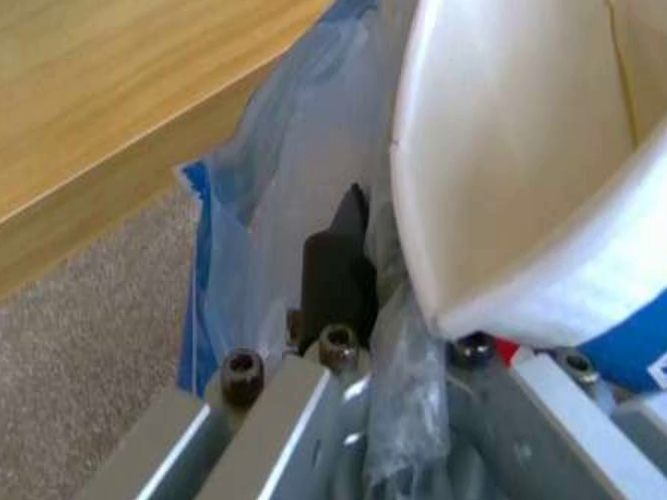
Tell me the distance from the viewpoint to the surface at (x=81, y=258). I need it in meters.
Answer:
From the lens, the surface at (x=81, y=258) is about 0.361 m away.
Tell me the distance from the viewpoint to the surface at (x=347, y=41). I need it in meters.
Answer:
From the lens, the surface at (x=347, y=41) is about 0.151 m away.
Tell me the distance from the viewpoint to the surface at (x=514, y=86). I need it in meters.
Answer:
From the lens, the surface at (x=514, y=86) is about 0.120 m away.
